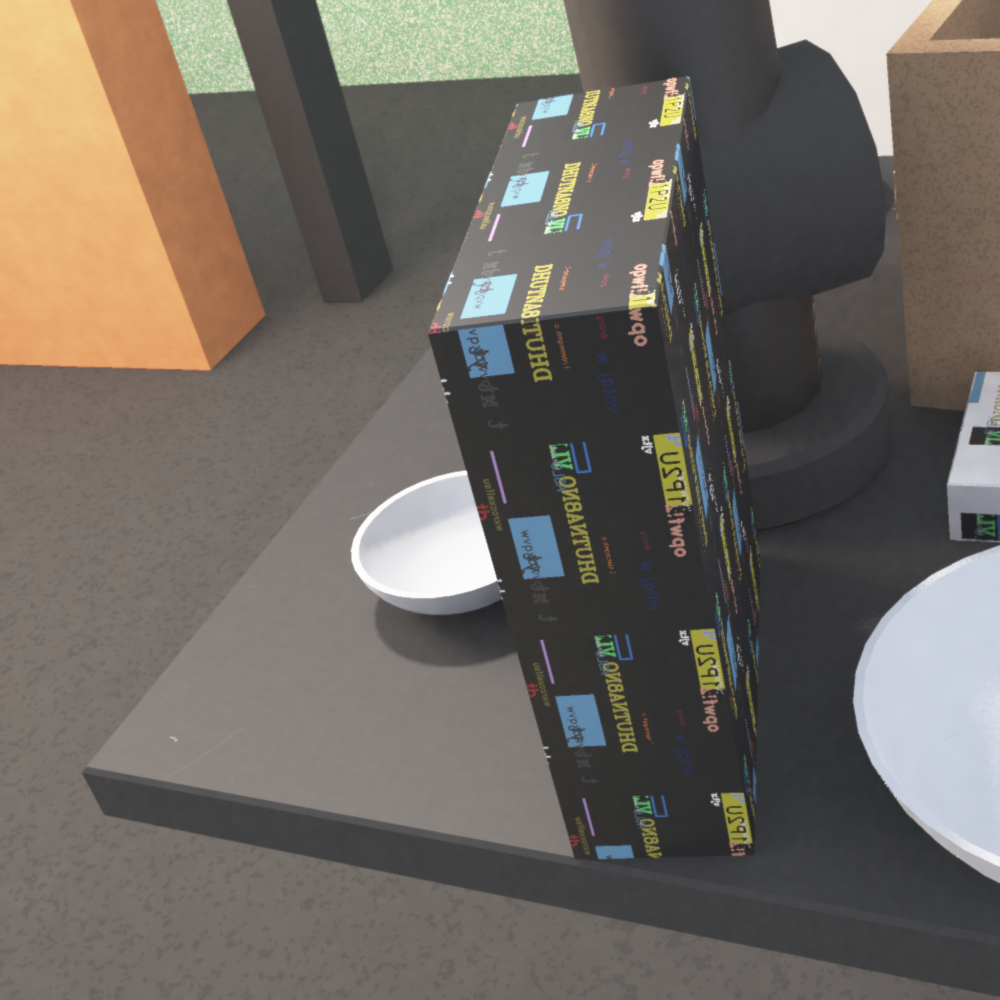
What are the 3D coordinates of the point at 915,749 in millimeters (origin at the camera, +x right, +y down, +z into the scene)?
(138, 83, 485)

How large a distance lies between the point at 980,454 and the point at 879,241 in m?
0.096

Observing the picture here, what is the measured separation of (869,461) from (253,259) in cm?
265.7

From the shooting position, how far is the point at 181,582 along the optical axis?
2189 millimetres

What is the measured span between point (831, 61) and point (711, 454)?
20.6 cm

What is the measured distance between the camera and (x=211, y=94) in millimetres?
4223

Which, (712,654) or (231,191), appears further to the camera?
(231,191)

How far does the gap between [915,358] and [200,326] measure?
219.0 cm

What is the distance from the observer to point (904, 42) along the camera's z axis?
59.8 cm

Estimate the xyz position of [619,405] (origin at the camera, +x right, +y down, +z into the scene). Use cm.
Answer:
(3.2, -2.5, 39.2)

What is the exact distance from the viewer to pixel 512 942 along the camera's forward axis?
1.509 metres

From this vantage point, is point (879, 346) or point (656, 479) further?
point (879, 346)

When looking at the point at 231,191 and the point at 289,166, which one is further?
the point at 231,191

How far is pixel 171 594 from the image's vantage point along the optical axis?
2.169 meters

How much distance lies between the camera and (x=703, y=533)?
0.427 m

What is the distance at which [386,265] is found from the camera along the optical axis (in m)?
2.919

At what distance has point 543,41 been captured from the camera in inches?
144.33
